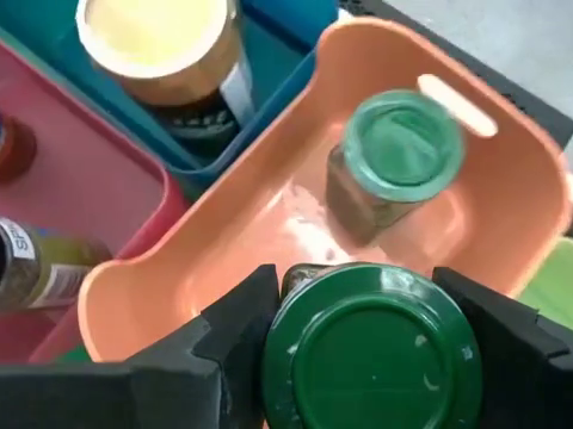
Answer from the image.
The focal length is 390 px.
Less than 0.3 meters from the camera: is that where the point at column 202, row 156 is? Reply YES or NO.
YES
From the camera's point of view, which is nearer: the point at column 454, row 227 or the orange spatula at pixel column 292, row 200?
I don't see an orange spatula.
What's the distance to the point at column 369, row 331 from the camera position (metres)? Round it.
Approx. 0.08 meters
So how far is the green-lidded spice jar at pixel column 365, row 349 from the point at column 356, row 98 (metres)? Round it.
Approx. 0.19 meters
